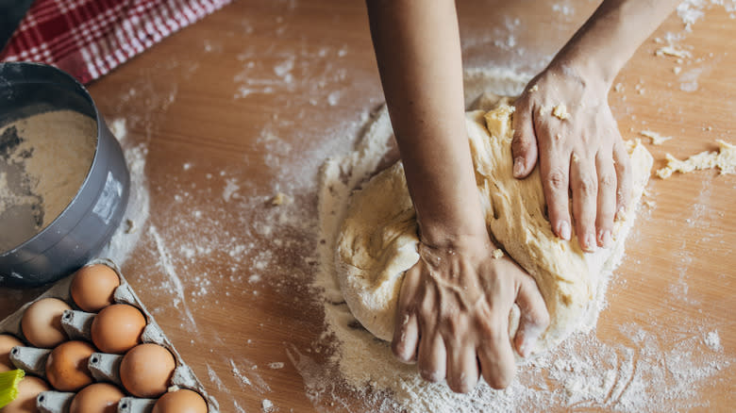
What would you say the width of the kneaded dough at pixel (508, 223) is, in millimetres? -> Approx. 263 mm
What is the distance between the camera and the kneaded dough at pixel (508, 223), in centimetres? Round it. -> Approx. 57 cm
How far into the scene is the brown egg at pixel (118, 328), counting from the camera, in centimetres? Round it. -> Approx. 57 cm
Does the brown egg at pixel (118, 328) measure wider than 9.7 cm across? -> No
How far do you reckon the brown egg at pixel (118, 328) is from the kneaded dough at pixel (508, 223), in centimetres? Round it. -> Approx. 36 cm
